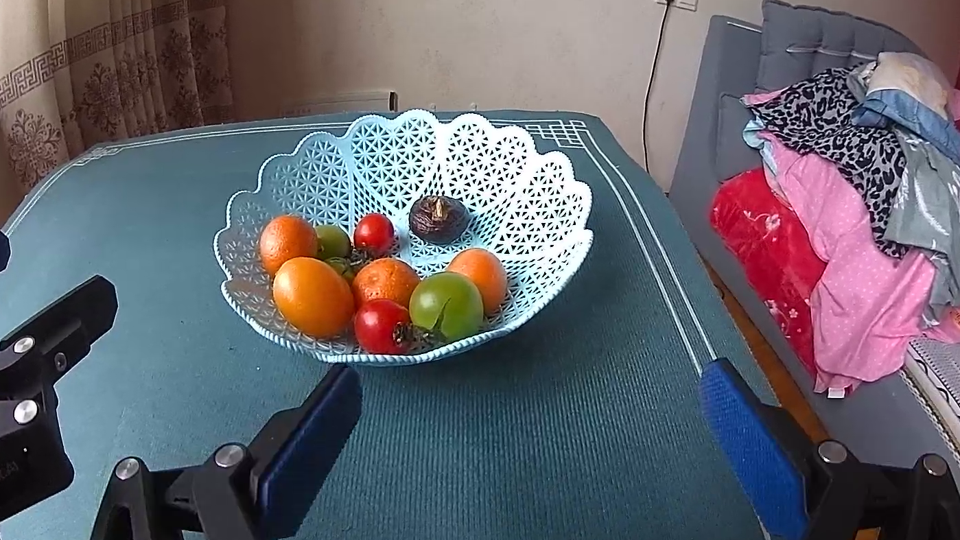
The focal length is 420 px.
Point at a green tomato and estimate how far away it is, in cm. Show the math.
Location: (446, 303)
Edges: (409, 316), (482, 298)
Size in the image = √((482 - 409)² + (316 - 298)²) = 75 px
Real size ≈ 3.4 cm
Depth = focal length × real size / size in the image = 420 × 3.4 / 75 = 19.0 cm
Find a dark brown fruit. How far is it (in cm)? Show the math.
Location: (437, 217)
Edges: (410, 209), (466, 229)
Size in the image = √((466 - 410)² + (229 - 209)²) = 59 px
Real size ≈ 3.9 cm
Depth = focal length × real size / size in the image = 420 × 3.9 / 59 = 27.8 cm
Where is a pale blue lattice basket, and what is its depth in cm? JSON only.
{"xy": [508, 162], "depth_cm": 30.1}
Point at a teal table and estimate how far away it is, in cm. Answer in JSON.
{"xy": [508, 464], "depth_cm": 17.2}
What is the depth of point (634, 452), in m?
0.182
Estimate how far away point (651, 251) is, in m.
0.306
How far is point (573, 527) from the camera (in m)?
0.150
